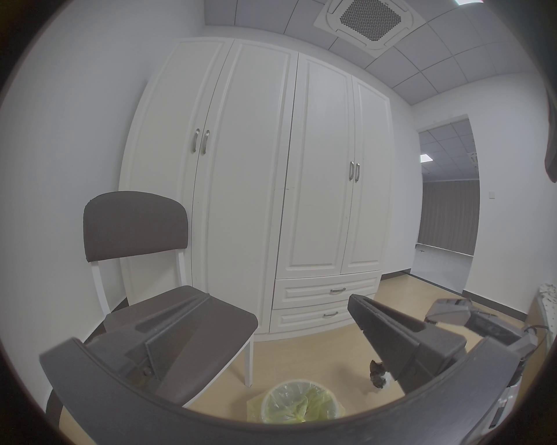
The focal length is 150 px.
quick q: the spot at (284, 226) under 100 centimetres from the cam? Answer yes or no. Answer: yes
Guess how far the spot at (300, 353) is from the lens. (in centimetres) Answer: Its depth is about 69.1 centimetres.
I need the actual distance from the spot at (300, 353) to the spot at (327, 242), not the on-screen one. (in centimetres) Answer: Roughly 66.6 centimetres in a straight line.
